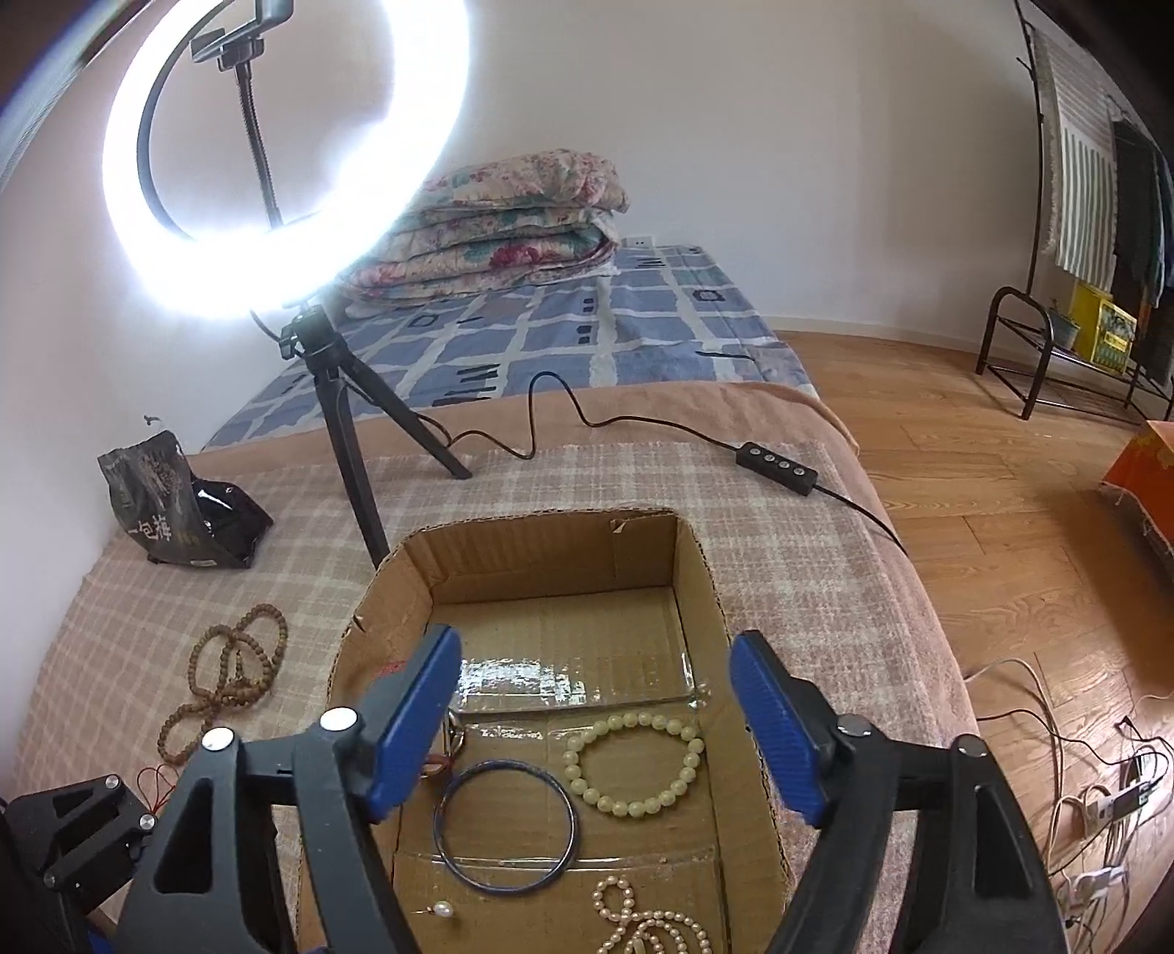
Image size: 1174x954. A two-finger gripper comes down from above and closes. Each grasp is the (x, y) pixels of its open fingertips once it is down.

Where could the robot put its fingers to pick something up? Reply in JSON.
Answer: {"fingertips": [[760, 486], [792, 456]]}

